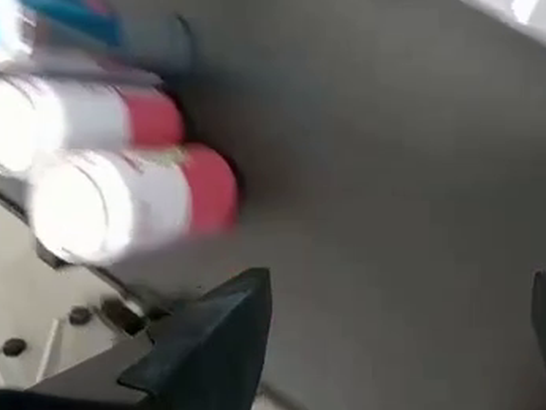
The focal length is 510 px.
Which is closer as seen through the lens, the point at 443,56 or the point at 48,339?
the point at 443,56

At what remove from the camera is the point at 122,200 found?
0.300 m

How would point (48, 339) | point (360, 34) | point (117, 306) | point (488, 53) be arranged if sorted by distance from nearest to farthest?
point (488, 53) < point (360, 34) < point (117, 306) < point (48, 339)

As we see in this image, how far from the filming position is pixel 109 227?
300 millimetres

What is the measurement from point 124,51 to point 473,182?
0.779 feet

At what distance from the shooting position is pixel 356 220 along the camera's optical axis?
1.140 feet

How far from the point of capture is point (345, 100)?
0.339 metres

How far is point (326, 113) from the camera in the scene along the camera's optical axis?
347 mm

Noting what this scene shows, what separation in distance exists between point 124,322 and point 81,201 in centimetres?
15.9

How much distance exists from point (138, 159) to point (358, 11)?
0.545ft

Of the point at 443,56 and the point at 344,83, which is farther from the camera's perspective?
the point at 344,83

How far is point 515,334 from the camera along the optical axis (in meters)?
0.301

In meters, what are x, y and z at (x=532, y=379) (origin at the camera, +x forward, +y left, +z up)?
(0.300, -0.161, -0.109)

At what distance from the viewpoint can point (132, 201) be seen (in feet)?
0.994

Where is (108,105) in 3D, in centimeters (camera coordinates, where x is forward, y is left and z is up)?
(34.7, 10.3, 6.4)

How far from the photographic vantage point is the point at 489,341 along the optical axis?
1.018 feet

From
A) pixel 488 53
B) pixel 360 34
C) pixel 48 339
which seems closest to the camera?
pixel 488 53

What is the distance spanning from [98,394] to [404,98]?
0.291 metres

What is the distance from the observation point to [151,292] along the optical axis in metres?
0.458

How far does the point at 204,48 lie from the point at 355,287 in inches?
8.17

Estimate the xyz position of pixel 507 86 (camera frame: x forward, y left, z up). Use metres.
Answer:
(0.283, -0.137, 0.070)

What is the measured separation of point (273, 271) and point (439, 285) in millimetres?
126
